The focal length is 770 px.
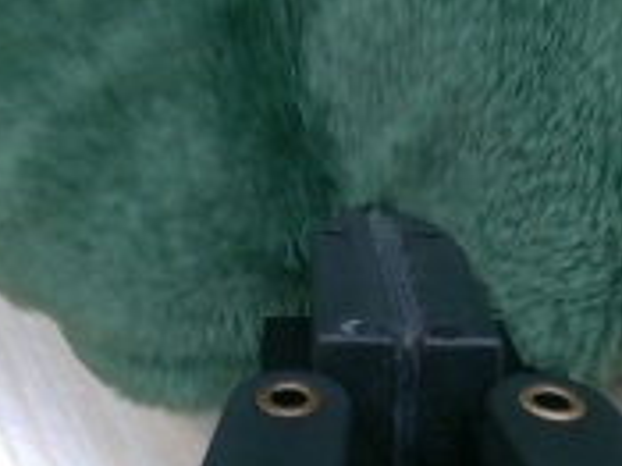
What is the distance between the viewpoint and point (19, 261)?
4.83 inches

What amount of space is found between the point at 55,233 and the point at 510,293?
0.070m

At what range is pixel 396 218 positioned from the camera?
10.6 centimetres

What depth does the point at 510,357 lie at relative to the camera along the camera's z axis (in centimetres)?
8.5

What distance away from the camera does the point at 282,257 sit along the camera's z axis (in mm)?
104

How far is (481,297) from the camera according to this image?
0.085 meters

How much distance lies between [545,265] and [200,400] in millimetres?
50

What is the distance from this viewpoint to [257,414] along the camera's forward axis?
0.070m

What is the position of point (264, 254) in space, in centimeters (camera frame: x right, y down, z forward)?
(-0.6, 0.3, 10.4)

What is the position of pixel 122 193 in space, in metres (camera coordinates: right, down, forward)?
(-0.030, -0.006, 0.121)

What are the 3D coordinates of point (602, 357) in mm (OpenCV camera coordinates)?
(37, 16, 98)

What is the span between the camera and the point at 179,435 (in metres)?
0.121

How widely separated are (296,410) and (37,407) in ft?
0.269

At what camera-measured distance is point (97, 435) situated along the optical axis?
13.3 cm

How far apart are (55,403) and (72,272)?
2.9 cm

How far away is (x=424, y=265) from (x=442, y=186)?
1.7 cm

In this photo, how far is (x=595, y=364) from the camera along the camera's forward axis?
0.322ft
